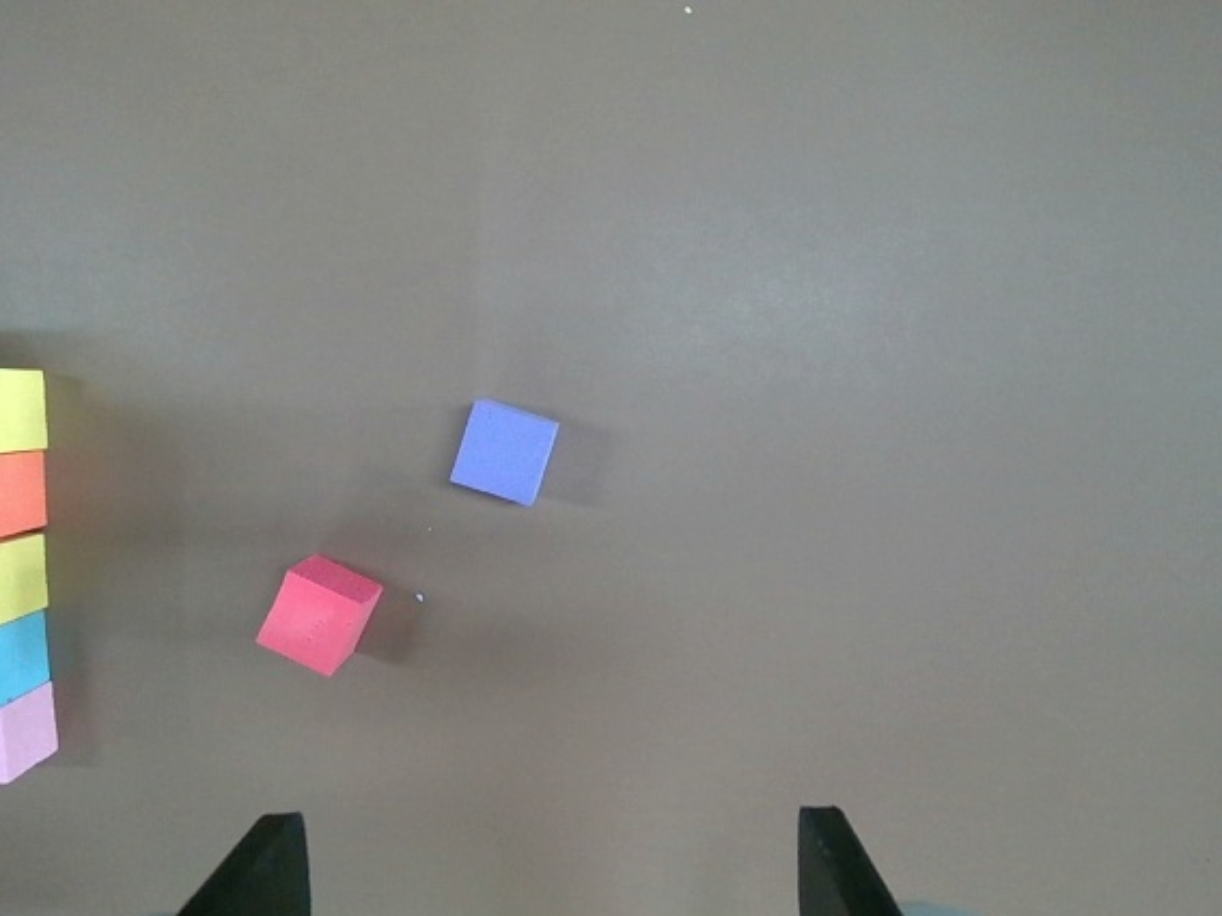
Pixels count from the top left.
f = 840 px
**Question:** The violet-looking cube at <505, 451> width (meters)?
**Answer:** Looks like 0.060 metres.

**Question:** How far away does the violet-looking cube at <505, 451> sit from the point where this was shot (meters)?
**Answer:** Looks like 0.585 metres.

